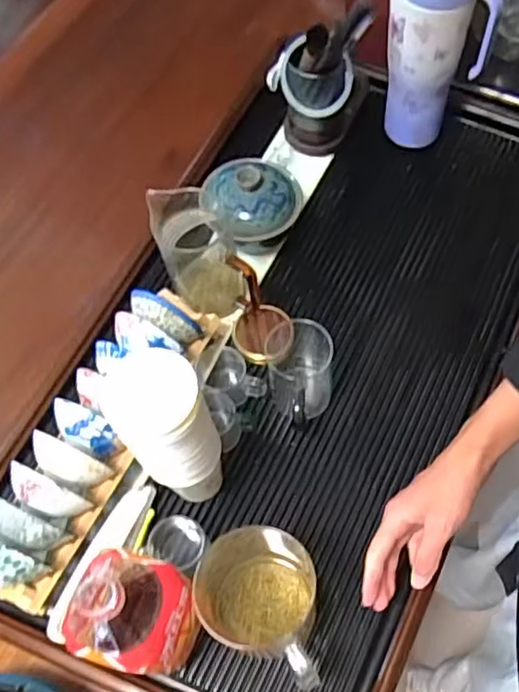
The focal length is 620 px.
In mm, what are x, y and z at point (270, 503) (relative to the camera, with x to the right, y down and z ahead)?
(13, 179, 686)

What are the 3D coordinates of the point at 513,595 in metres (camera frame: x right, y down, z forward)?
(0.245, 0.241, 0.543)

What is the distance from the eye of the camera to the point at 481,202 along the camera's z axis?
90.4cm

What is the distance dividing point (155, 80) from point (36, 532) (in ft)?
2.94

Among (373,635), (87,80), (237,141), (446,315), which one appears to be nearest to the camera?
(373,635)

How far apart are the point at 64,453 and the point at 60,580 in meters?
0.14

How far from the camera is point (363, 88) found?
1.00 m

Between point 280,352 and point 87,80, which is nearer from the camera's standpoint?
point 280,352

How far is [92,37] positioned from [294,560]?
0.97m

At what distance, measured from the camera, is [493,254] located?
0.86 meters

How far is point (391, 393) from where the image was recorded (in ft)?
2.47

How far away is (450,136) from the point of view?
95.6 cm

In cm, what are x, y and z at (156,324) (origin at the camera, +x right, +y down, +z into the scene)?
(-10.3, -1.5, 69.2)

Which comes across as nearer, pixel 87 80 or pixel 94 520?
pixel 94 520

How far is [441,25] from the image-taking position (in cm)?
77.1

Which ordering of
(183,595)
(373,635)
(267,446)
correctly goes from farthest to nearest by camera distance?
(267,446)
(373,635)
(183,595)

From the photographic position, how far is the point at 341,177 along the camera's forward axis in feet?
3.00

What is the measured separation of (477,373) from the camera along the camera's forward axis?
75.1 cm

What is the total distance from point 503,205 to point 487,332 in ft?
0.72

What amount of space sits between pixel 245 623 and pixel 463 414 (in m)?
0.36

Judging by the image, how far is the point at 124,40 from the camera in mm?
1212

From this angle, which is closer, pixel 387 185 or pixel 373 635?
pixel 373 635

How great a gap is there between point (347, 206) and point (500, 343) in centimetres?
28.4
